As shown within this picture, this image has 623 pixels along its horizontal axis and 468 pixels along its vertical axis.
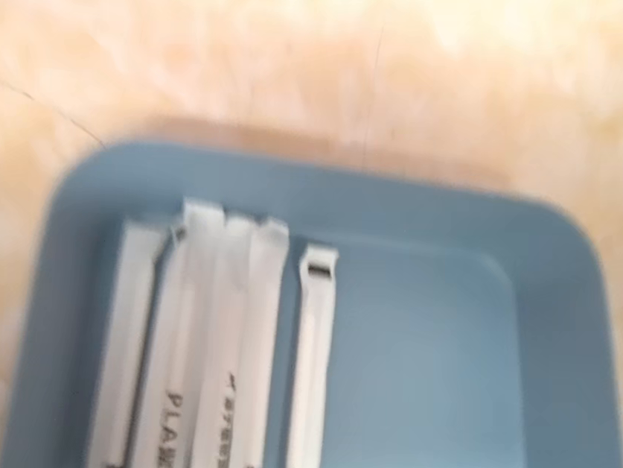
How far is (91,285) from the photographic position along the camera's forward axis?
0.17 meters

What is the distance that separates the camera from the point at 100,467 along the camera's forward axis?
15.5 cm

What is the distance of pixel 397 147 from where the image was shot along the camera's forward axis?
223mm

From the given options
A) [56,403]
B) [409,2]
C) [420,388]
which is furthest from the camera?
[409,2]

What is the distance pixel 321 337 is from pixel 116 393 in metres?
0.07

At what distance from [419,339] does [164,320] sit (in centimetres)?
9.8

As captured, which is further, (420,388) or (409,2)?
(409,2)

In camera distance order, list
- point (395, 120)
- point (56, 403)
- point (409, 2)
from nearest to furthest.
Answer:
point (56, 403) < point (395, 120) < point (409, 2)

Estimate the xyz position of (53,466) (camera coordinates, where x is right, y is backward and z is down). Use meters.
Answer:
(-0.080, -0.150, 0.067)

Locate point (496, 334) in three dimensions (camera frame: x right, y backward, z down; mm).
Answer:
(76, -208, 39)

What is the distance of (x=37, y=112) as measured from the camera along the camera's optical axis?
0.612 feet

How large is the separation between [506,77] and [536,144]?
3.4 centimetres

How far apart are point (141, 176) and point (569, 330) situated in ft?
0.53

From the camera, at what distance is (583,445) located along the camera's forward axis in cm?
17.3

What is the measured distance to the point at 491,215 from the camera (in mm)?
189

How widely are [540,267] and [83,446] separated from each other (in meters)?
0.17

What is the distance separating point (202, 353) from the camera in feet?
0.56

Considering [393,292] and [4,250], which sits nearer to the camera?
[4,250]

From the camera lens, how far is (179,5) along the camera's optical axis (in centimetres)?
21.4

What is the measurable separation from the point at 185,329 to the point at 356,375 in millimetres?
65

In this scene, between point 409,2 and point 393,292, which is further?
point 409,2

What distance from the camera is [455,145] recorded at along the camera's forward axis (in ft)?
0.76

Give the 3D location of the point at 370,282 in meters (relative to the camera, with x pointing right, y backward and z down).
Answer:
(0.023, -0.199, 0.018)
